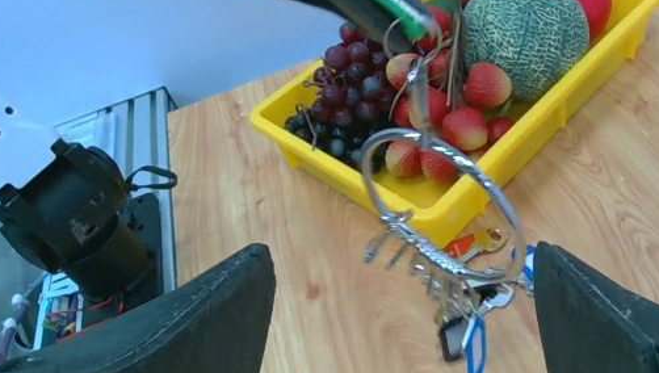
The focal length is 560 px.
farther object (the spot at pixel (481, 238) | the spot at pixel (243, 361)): spot at pixel (481, 238)
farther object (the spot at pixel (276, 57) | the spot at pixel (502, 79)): spot at pixel (276, 57)
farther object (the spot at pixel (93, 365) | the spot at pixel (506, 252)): spot at pixel (506, 252)
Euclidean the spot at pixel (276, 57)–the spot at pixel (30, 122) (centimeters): 39
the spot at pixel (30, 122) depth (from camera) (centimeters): 43
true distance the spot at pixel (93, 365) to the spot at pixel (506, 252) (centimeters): 40
